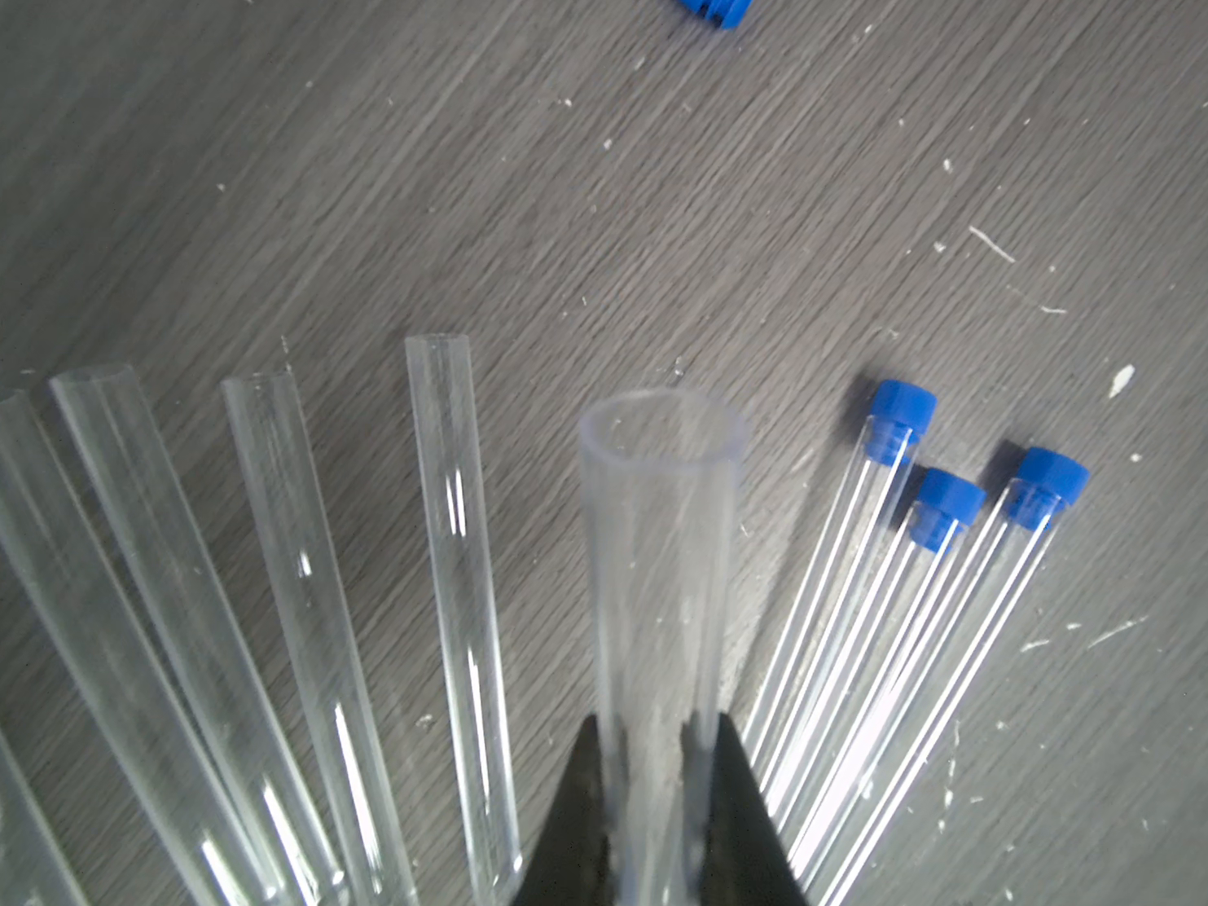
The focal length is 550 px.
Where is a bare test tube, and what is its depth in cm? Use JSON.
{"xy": [21, 447], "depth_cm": 14.1}
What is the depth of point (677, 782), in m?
0.076
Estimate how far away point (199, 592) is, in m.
0.147
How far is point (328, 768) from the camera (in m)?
0.153
